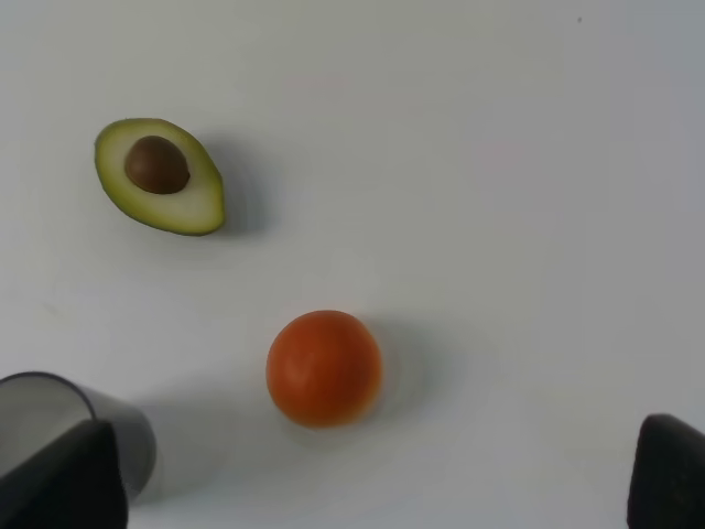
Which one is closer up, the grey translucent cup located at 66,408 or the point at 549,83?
The grey translucent cup located at 66,408.
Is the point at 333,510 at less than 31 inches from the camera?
Yes.
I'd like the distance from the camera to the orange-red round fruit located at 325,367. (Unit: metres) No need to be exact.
~0.36 metres.
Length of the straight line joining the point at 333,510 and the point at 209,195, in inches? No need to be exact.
~8 inches.
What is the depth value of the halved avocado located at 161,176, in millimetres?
~410 millimetres.
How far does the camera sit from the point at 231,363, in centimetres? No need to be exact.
~42 centimetres.
